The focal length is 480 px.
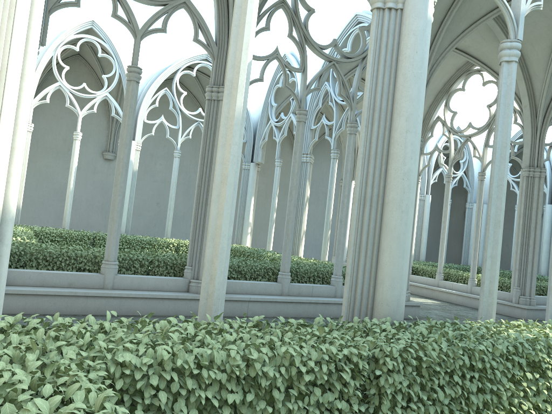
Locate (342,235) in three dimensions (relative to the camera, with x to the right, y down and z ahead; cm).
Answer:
(140, 60, 1003)

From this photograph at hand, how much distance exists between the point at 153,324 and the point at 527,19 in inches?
494

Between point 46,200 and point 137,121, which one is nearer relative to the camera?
point 137,121

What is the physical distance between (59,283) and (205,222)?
254cm

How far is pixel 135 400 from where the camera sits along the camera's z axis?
8.25 ft

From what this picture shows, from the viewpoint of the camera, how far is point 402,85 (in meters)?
4.44

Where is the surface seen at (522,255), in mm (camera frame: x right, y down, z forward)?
(6645, 1317, 12908)

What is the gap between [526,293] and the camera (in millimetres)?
12793

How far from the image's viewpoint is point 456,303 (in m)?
14.5

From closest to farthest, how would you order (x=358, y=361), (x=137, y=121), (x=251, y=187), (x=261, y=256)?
(x=358, y=361) < (x=261, y=256) < (x=137, y=121) < (x=251, y=187)

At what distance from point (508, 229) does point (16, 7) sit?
29.0 m

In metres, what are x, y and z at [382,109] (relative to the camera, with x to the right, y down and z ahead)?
(1.00, -0.92, 4.50)

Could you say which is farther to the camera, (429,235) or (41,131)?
(429,235)

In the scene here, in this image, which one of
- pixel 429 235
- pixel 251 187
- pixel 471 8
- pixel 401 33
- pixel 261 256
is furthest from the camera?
pixel 429 235

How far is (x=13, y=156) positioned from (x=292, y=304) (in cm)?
670

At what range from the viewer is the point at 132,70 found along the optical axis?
7926 millimetres

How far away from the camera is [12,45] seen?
3.01 meters

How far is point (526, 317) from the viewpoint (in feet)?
41.0

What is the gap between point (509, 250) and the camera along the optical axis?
27.4 meters

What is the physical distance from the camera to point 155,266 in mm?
8545

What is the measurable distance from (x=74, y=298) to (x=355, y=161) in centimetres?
1469

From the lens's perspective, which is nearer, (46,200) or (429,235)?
(46,200)

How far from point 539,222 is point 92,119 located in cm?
1658
